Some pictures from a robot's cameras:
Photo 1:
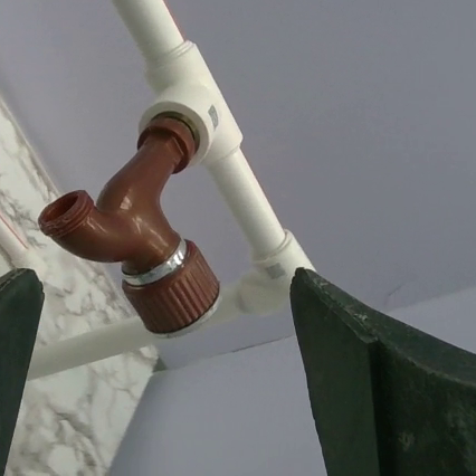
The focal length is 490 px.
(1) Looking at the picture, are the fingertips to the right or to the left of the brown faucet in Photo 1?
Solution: right
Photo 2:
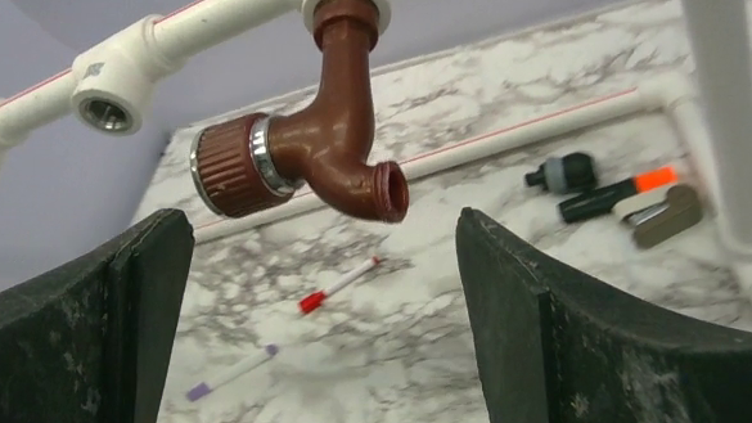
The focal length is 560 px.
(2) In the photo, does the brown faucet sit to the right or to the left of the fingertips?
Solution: left
